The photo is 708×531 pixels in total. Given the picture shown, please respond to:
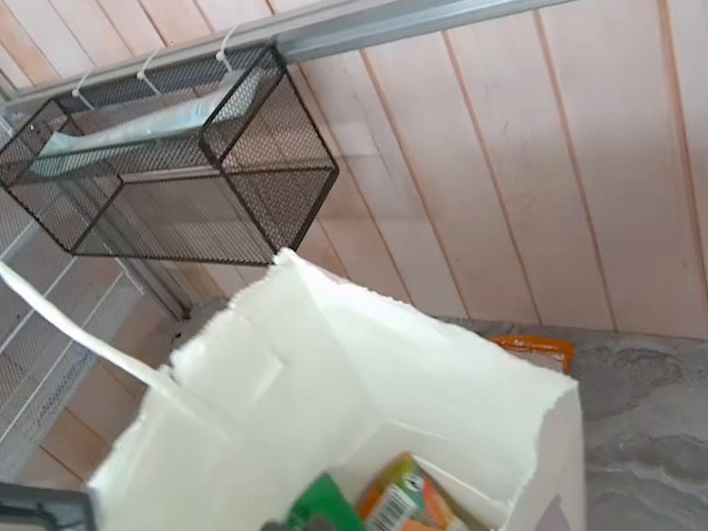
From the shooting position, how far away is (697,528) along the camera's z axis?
0.500 meters

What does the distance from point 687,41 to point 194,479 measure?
15.38 inches

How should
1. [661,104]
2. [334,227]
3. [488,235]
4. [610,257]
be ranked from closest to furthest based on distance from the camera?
[661,104] → [610,257] → [488,235] → [334,227]

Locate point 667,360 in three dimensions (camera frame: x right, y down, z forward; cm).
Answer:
(27.9, 7.6, 58.9)

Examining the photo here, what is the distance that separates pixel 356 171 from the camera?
2.087ft

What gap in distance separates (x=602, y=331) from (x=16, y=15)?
724mm

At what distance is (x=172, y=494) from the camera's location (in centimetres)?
24.4

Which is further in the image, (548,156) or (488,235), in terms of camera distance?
(488,235)

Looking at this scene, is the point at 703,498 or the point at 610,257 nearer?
the point at 703,498

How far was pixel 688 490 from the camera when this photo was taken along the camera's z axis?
1.702ft

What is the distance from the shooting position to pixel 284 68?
48.4 centimetres

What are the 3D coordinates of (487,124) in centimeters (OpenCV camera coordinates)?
(11.0, -11.5, 52.5)

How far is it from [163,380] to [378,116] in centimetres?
38.3

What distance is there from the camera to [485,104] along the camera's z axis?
51.1 cm

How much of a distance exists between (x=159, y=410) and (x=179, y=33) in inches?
17.85

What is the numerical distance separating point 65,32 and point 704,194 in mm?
649

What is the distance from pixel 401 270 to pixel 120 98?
362mm

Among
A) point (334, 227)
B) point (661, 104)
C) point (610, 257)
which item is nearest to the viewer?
point (661, 104)

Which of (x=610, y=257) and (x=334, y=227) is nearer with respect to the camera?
(x=610, y=257)

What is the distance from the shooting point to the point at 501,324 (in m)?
0.705

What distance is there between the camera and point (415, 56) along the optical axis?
501mm

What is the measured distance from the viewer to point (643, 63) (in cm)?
43.2

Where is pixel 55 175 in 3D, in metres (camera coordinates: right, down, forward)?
(-0.294, -0.083, 0.567)
